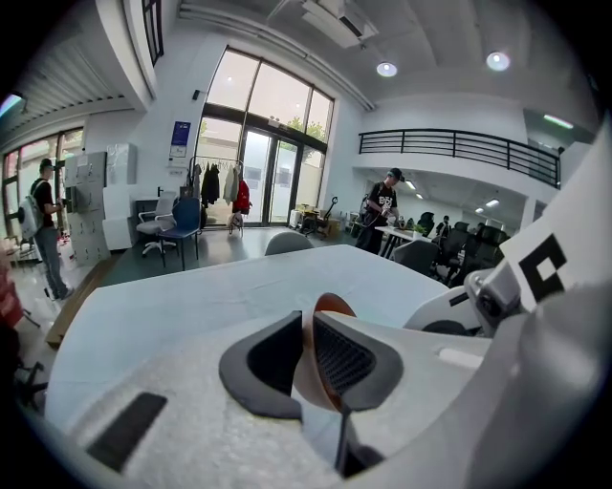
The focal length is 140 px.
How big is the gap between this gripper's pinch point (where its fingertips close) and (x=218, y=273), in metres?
0.39

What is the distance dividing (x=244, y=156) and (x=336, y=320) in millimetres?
3818

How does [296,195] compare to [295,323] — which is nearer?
[295,323]

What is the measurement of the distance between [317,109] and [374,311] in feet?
17.45

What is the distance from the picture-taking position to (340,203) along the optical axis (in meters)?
4.54

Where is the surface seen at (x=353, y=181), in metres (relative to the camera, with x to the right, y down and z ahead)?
(1.612, -2.017, 4.616)

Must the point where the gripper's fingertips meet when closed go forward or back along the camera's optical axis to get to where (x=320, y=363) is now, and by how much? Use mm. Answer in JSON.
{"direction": "back", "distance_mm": 29}

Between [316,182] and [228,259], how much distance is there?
3.42 m

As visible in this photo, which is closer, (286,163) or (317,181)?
(286,163)

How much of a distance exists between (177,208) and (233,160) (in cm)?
177.1

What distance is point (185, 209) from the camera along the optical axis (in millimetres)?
1552

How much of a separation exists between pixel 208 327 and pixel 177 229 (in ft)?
6.56

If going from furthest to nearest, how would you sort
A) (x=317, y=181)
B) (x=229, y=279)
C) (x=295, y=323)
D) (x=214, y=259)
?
(x=317, y=181) > (x=214, y=259) > (x=229, y=279) > (x=295, y=323)

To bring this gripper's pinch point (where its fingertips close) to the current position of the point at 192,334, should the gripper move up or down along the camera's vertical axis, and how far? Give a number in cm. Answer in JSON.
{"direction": "down", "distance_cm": 11.8}

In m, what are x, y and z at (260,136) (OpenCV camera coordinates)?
(-1.127, -2.585, 3.013)

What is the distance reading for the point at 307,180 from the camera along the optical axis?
405.9cm

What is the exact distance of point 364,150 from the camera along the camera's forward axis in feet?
13.98

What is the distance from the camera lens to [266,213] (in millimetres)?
3711

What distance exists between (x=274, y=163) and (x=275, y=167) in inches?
4.03

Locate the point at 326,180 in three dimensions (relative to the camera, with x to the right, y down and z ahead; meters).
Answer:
(0.602, -1.776, 4.078)

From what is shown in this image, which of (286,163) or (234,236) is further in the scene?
(286,163)

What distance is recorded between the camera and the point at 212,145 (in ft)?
7.91

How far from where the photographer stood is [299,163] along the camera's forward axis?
3.79 m

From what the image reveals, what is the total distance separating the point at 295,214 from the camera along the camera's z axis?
150.09 inches

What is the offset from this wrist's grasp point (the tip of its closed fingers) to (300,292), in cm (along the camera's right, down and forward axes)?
(-2.3, 8.9, 26.7)

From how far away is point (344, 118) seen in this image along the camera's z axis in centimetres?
375.2

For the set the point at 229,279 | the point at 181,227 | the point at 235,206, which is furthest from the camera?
the point at 235,206
